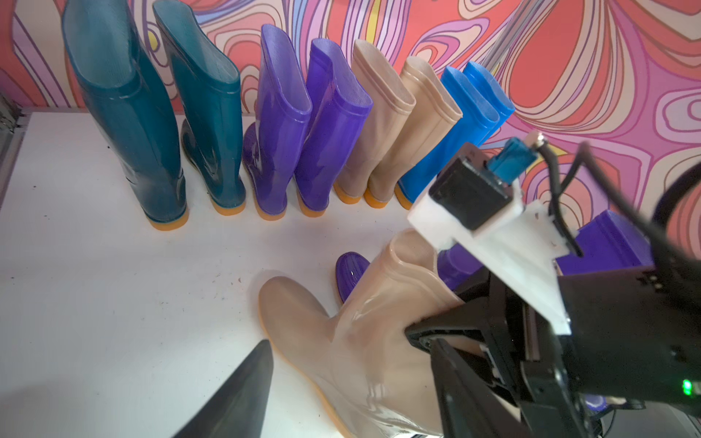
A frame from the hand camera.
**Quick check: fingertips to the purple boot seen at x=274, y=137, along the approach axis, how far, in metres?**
0.274 metres

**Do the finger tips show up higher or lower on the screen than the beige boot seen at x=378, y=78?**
lower

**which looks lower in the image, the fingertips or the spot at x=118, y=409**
the spot at x=118, y=409

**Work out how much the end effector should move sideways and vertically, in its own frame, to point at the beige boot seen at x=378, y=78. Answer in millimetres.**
41 millimetres to the right, then 94 millimetres up

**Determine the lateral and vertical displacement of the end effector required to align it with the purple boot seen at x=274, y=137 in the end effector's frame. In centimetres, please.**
10.4 centimetres to the left, then 2.7 centimetres up

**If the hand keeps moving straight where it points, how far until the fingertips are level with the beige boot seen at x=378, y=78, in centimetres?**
36.2 centimetres

